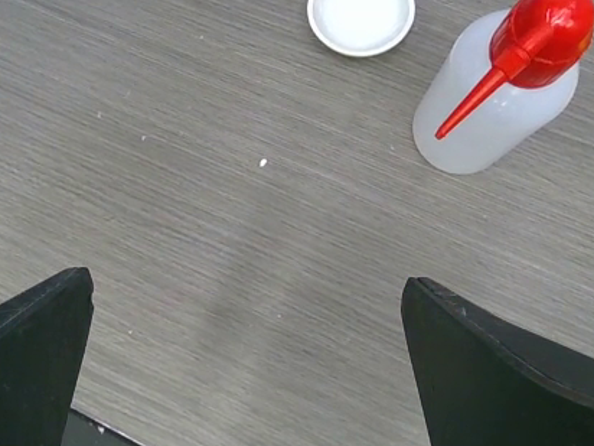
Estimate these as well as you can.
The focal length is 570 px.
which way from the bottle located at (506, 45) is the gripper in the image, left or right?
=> Left
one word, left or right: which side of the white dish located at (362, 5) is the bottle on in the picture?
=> Right
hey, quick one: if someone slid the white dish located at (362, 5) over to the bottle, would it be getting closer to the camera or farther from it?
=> Closer
